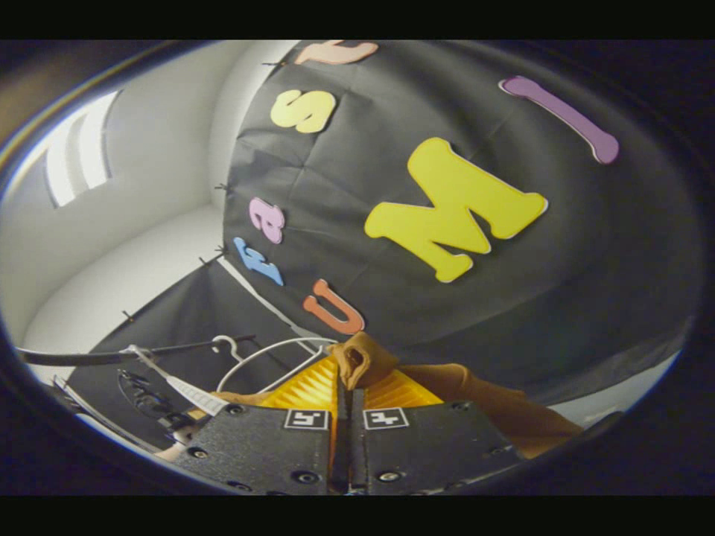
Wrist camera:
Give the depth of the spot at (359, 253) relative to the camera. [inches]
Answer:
I'd estimate 24.6 inches.
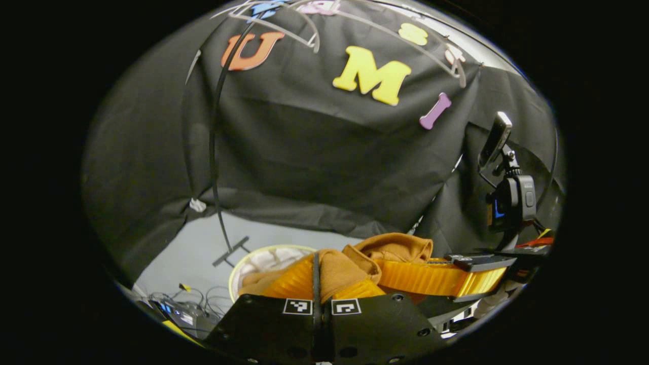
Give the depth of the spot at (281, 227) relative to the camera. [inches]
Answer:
I'd estimate 41.0 inches.
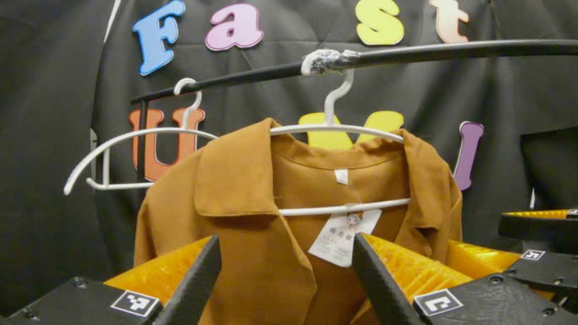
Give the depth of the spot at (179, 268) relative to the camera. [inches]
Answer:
I'd estimate 4.4 inches.
